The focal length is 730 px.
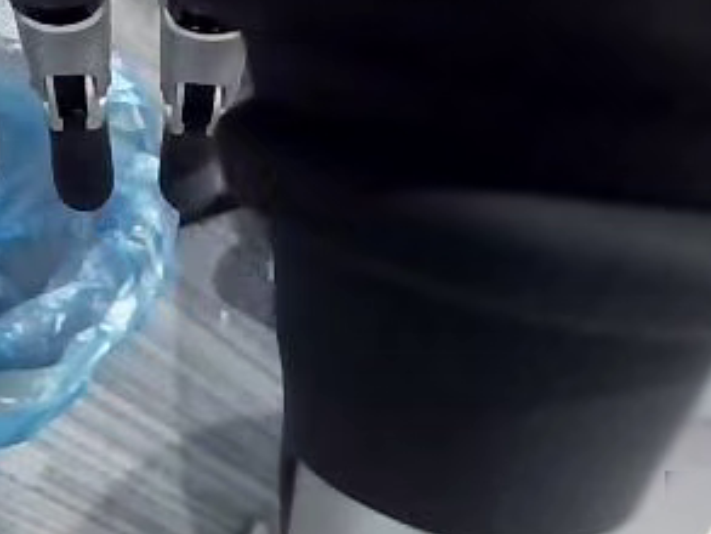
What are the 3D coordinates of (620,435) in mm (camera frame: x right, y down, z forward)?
(23, 15, 72)

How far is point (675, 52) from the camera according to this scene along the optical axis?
5.8 cm

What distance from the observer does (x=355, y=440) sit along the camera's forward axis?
0.241 feet

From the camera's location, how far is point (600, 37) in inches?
2.25

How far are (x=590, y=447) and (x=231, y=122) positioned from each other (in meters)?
0.046

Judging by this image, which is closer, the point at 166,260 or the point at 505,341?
the point at 505,341

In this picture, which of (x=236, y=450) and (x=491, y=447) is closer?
(x=491, y=447)

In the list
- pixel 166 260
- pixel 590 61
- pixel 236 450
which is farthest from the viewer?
pixel 236 450

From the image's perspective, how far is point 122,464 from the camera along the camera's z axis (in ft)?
2.175

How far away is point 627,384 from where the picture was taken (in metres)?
0.069

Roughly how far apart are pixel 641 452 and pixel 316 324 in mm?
33

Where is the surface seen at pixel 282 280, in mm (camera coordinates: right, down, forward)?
(-7, 1, 74)

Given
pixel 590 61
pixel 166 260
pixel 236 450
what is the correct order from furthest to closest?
1. pixel 236 450
2. pixel 166 260
3. pixel 590 61

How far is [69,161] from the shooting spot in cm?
15.6

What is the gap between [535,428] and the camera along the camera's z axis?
68 millimetres

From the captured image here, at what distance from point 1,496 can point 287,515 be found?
1.955ft

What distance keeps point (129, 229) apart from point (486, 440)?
0.362m

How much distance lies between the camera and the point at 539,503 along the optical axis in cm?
7.3

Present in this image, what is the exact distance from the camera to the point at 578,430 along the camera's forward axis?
0.229 feet

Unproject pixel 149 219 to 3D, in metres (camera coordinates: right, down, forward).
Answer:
(-0.118, -0.027, 0.405)

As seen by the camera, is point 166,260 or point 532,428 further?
point 166,260

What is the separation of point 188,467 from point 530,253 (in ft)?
2.330

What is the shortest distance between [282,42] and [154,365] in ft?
2.197
